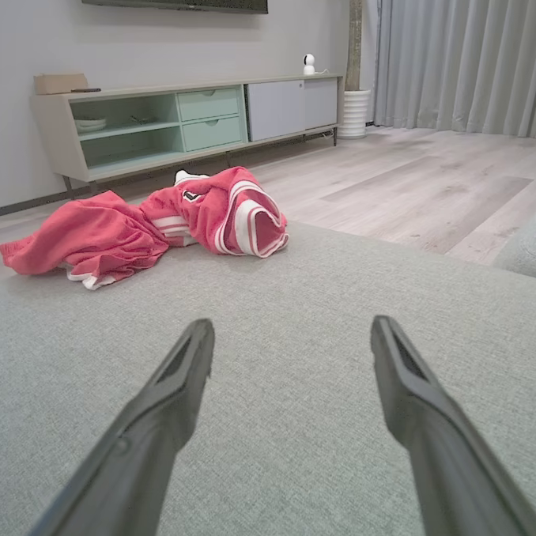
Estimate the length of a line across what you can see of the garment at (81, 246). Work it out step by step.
Actual size: about 14.5 cm
Opposite edges: (20, 273), (146, 218)
Size in the image = sqrt((146 - 20)^2 + (273 - 218)^2) = 137 px
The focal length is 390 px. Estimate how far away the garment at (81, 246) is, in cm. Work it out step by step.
Distance = focal length * actual size / size in the image = 390 * 14.5 / 137 = 41.3 cm
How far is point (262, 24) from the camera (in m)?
2.59
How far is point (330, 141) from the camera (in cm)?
323.4
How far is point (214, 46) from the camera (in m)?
2.40
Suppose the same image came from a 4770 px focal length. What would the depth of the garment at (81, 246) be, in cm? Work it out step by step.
Distance = focal length * actual size / size in the image = 4770 * 14.5 / 137 = 504.9 cm
